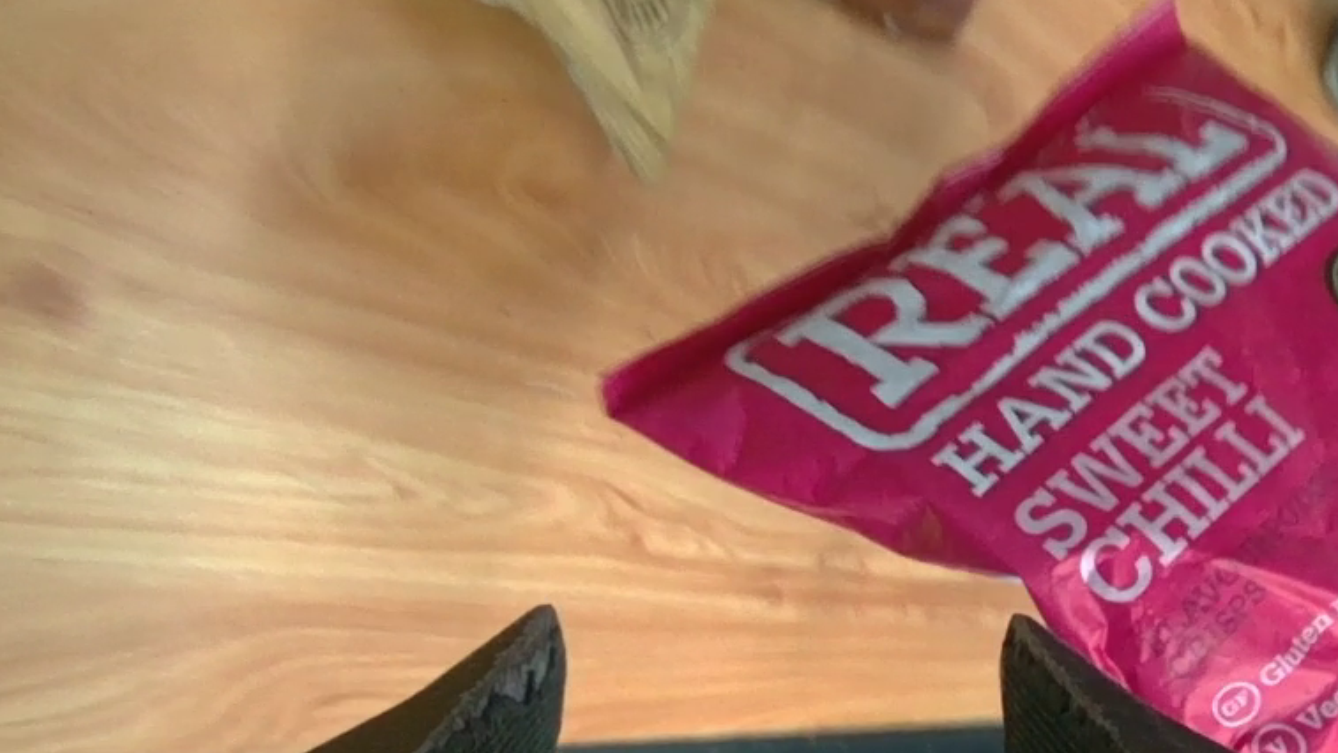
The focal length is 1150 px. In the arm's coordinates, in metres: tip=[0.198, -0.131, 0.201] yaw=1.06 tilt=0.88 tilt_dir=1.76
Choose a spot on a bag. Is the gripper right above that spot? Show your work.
Bag: pixel (1167, 387)
Spot straight below the gripper: (251, 353)
Offset right in the picture ≈ 0.141 m
Offset up in the picture ≈ 0.001 m
Picture right, in the arm's axes = (cos(yaw), sin(yaw)) = (cos(1.06), sin(1.06)) = (0.489, 0.872)
Picture up, in the arm's axes = (-sin(yaw), cos(yaw)) = (-0.872, 0.489)
Move = offset right × picture right + offset up × picture up = 0.141 × (0.489, 0.872) + 0.001 × (-0.872, 0.489) = (0.068, 0.123) m
Target = tip + move = (0.198, -0.131) + (0.068, 0.123) = (0.266, -0.008) m
Length of the move = √(0.068² + 0.123²) = 0.141 m
Lined up (within 0.02 m)? 0.141 ≥ 0.02, so no
